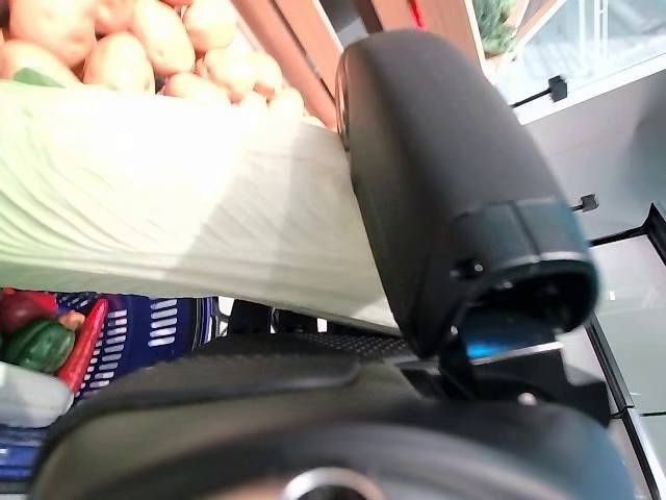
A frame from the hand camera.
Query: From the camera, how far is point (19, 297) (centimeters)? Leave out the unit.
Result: 47.4
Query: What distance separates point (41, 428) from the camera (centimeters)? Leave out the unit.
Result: 41.7
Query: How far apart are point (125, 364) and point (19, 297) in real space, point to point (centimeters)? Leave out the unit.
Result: 18.8
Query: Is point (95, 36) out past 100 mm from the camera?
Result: Yes
